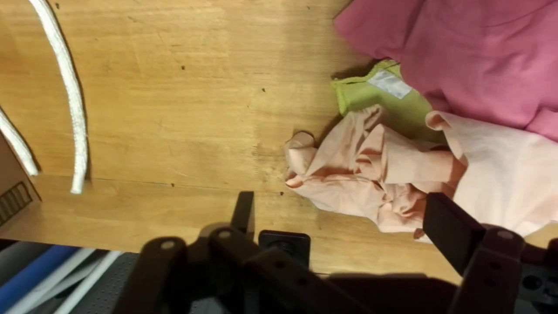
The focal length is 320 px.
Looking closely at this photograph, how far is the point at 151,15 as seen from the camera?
1.093ft

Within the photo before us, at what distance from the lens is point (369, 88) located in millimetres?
327

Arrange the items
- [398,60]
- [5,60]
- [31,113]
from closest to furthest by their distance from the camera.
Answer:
[398,60] < [5,60] < [31,113]

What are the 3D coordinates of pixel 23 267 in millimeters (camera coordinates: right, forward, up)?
(-902, 1124, -382)

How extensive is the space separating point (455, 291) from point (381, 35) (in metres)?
0.27

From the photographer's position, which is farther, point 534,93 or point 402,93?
point 402,93

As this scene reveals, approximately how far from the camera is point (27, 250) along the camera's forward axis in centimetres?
115.1

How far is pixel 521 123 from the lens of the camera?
261mm

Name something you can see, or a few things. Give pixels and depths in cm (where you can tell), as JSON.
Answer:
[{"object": "yellow-green cloth", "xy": [387, 98], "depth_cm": 32.5}, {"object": "pink cloth", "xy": [474, 65], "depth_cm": 26.1}, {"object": "white rope", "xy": [71, 87]}, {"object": "crumpled peach cloth", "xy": [348, 191], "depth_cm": 37.6}]

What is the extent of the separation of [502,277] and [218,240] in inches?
3.36

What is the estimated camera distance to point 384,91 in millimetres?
322

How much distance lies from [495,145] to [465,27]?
0.325 feet

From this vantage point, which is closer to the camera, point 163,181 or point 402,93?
point 402,93

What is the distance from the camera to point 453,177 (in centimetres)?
27.8

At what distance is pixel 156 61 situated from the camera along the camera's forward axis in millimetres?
359

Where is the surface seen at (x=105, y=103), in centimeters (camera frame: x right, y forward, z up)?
(-21.7, 39.7, 6.9)

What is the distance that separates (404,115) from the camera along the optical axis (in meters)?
0.33

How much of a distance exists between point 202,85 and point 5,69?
249 mm
